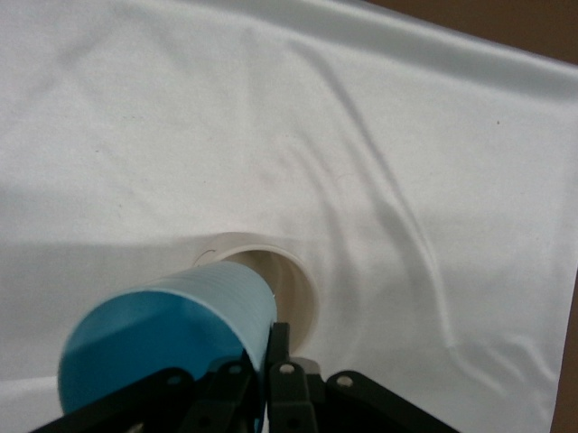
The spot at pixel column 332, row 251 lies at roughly thirty-four centimetres from the camera.
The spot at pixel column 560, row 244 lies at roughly forty-two centimetres from the camera.
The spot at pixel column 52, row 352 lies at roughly twenty-eight centimetres from the camera.
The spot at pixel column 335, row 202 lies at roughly thirty-four centimetres from the camera.
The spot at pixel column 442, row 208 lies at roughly thirty-seven centimetres from the camera.
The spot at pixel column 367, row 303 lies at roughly thirty-six centimetres from the camera.
